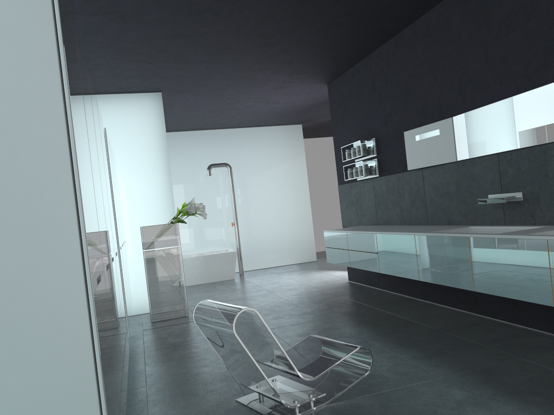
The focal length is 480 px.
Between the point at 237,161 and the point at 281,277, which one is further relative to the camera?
the point at 237,161

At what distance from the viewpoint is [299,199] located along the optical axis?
42.9ft

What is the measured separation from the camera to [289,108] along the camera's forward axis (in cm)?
1090

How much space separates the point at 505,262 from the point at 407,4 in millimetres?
3343

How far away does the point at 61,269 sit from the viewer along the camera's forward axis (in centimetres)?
187

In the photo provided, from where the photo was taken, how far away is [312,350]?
13.4ft

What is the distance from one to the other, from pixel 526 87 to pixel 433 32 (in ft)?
5.63

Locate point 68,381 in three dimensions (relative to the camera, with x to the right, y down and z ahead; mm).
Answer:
(-813, 641, 1874)

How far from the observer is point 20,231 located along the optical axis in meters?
1.83

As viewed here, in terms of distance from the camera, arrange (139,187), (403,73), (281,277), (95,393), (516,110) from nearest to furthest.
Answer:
(95,393)
(516,110)
(403,73)
(139,187)
(281,277)

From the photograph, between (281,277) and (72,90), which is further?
(281,277)

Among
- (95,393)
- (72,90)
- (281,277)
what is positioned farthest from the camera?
(281,277)

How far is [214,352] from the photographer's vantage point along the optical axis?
5.41 metres

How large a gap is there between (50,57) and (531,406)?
3.53m

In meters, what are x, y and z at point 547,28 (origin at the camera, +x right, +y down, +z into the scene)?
(2.48, -1.74, 4.39)

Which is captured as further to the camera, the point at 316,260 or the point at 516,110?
the point at 316,260

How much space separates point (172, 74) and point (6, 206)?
6.04 m

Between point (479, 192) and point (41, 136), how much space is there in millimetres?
4837

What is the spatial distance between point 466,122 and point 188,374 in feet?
13.5

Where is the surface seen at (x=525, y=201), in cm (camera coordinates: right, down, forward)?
(251, -16, 484)

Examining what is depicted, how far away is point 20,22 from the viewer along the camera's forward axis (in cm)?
185

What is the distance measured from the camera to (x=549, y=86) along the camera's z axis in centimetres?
439

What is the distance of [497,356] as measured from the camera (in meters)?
4.29
